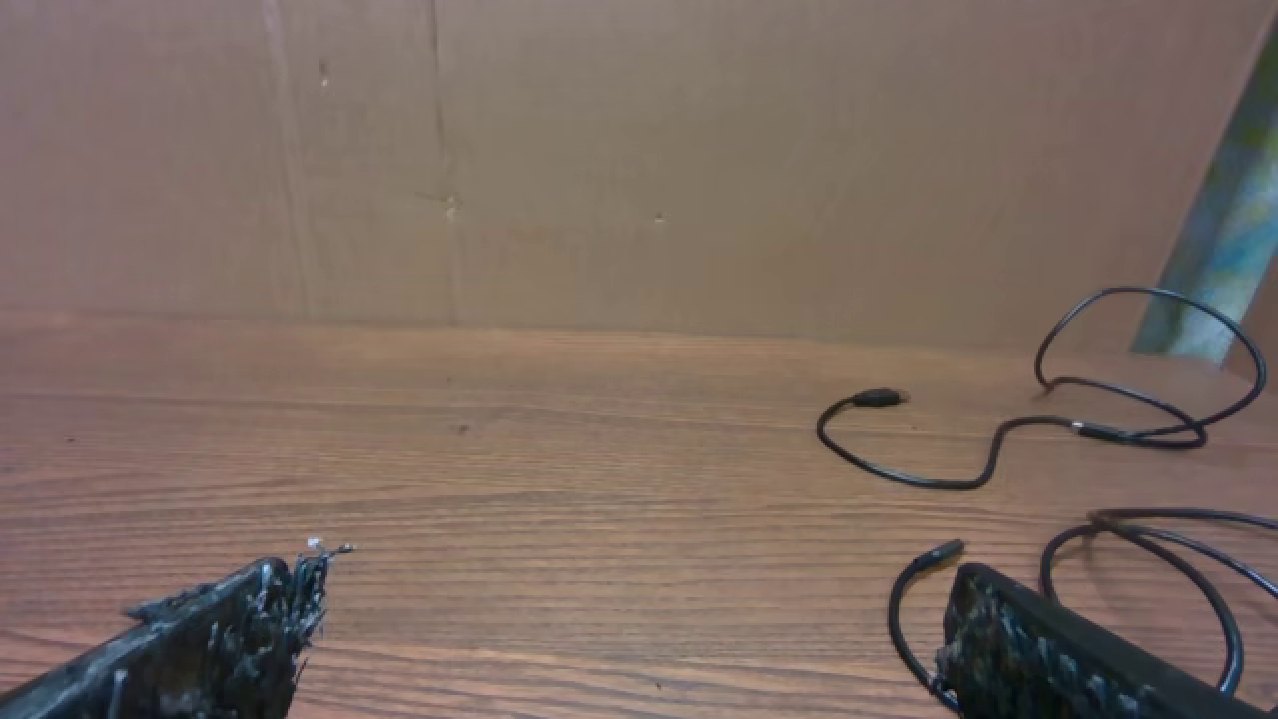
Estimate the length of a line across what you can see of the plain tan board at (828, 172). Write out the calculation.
Real size ≈ 64.6 cm
Edges: (458, 172), (1201, 172)
Apparent size = 1201 - 458 = 743 px
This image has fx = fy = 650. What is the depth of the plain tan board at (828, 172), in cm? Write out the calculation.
Depth = focal length × real size / apparent size = 650 × 64.6 / 743 = 56.5 cm
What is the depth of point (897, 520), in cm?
38.9
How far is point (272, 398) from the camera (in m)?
0.499
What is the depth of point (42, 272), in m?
0.630
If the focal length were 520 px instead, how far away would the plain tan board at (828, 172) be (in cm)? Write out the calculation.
Depth = focal length × real size / apparent size = 520 × 64.6 / 743 = 45.2 cm
